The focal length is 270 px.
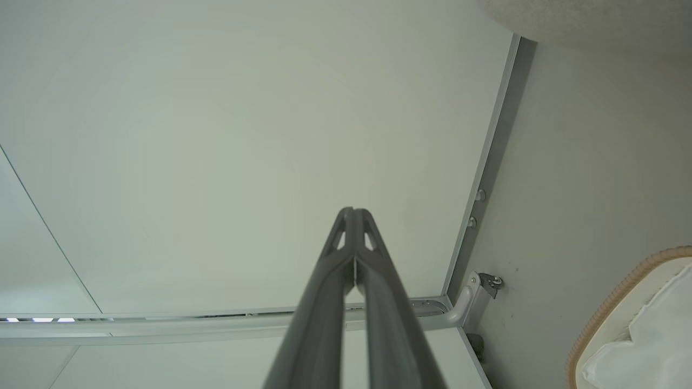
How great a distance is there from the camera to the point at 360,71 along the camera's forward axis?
22.36 inches

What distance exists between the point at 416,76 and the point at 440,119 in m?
0.120

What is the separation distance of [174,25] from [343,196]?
1.703 feet

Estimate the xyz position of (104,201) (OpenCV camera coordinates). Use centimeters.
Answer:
(-61.2, 1.9, 64.8)

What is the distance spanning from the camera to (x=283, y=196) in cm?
69.9

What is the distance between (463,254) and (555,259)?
1.231ft

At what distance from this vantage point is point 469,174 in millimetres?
711

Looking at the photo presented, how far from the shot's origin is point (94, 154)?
597mm

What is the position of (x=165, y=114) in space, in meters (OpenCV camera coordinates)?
(-0.400, -0.176, 0.577)

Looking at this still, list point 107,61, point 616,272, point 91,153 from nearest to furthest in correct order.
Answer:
point 616,272, point 107,61, point 91,153

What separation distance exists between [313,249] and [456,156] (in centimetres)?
47.6

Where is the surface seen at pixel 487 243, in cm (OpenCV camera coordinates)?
(42.6, 15.1, 78.7)

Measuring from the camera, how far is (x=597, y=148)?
1.497ft

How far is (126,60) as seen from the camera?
0.520 metres

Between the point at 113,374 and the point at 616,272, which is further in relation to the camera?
the point at 113,374

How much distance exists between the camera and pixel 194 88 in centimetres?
55.9

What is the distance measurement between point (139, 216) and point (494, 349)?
1.060 m

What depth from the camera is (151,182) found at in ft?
2.115

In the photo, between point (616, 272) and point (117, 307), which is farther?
point (117, 307)

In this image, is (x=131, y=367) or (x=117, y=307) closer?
(x=131, y=367)

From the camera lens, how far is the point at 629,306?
0.967 ft

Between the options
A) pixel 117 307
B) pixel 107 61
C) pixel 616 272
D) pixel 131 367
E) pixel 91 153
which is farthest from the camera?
pixel 117 307

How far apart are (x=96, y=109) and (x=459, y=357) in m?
1.092
